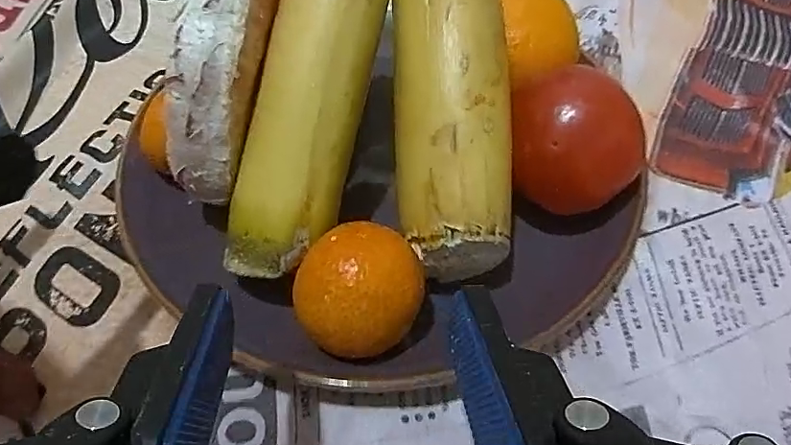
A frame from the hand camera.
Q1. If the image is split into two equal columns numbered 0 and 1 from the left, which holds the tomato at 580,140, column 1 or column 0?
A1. column 1

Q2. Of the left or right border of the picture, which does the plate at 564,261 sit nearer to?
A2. right

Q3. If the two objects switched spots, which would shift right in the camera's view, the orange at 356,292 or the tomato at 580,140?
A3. the orange

